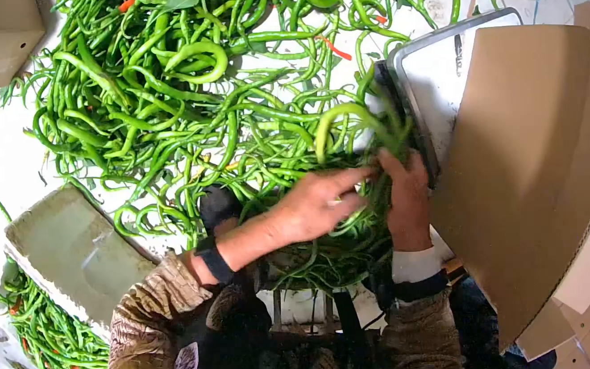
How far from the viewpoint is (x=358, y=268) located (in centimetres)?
55.8

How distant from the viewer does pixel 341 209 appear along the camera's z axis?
1.052 feet

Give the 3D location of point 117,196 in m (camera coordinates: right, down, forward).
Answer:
(-0.390, 0.023, 0.513)

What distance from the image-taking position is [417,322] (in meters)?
0.283

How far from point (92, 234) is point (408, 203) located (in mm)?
589

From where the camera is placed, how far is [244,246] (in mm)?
308

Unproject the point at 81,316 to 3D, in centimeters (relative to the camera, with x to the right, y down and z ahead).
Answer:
(-37.0, 22.8, 32.8)

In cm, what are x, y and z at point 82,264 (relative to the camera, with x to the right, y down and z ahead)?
(-41.4, 15.4, 40.0)

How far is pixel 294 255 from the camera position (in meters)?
0.613

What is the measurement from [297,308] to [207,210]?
346 millimetres

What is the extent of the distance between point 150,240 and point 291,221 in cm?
40.5

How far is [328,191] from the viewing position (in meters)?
0.322

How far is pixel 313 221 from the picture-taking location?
0.314 meters

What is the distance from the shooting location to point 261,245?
0.309 metres

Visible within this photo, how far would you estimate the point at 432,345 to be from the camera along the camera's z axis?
0.267 m
